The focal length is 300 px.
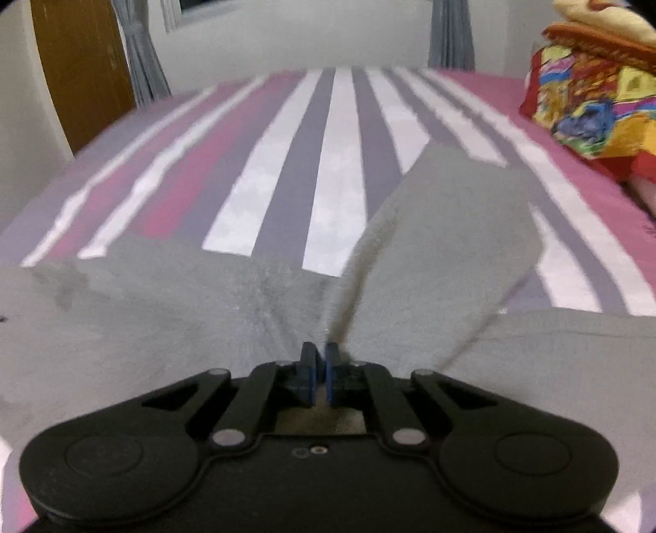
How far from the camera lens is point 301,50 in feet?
4.427

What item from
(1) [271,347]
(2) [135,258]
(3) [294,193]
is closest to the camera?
(1) [271,347]

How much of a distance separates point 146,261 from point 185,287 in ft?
0.205

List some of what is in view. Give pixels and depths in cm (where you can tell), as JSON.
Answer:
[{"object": "grey cloth", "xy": [447, 246], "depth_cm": 19.9}, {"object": "brown wooden door", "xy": [82, 70]}]

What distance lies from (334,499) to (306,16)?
1.868 metres

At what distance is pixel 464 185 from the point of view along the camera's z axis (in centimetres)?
25.3

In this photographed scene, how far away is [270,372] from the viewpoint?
90 mm

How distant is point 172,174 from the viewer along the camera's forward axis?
1.269 feet

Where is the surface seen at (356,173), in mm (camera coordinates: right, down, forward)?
(45, -111, 321)

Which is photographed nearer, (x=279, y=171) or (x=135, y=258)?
(x=135, y=258)

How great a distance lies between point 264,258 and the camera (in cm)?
23.6

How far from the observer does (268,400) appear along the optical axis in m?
0.074

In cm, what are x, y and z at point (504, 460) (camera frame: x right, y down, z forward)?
(3.6, 3.6, 4.1)

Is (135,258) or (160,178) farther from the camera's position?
(160,178)

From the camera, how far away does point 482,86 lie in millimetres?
691

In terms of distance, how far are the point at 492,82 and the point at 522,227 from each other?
0.931m

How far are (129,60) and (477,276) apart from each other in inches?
78.79

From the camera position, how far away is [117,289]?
225 mm
